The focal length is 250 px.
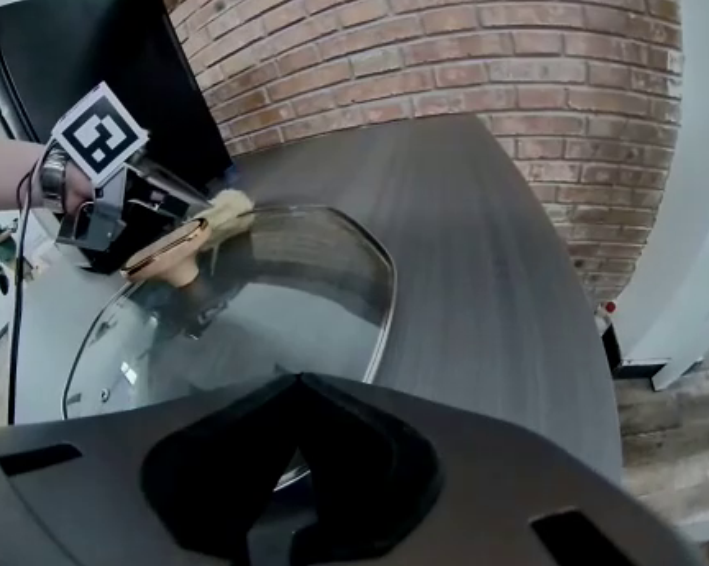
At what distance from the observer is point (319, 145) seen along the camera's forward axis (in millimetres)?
513

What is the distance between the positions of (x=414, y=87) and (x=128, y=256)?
0.68 m

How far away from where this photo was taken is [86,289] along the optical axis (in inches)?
10.63

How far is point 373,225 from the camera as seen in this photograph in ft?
0.76

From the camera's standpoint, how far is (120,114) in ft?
0.40

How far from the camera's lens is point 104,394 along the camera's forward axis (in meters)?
0.13

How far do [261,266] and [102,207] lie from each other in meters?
0.17

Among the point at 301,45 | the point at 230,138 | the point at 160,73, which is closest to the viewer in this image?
the point at 160,73

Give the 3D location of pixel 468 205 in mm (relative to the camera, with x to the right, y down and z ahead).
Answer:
(110, -70, 224)

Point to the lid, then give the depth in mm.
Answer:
(258,296), 187 mm

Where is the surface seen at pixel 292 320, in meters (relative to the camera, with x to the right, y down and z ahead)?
(-0.041, 0.026, 0.166)

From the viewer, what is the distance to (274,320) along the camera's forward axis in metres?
0.17

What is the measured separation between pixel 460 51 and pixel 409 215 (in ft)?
1.57

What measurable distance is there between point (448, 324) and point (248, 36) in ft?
2.54

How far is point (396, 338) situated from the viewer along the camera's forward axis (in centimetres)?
14.6

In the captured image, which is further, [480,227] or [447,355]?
[480,227]

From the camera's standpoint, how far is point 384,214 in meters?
0.24

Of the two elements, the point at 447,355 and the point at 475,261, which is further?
the point at 475,261
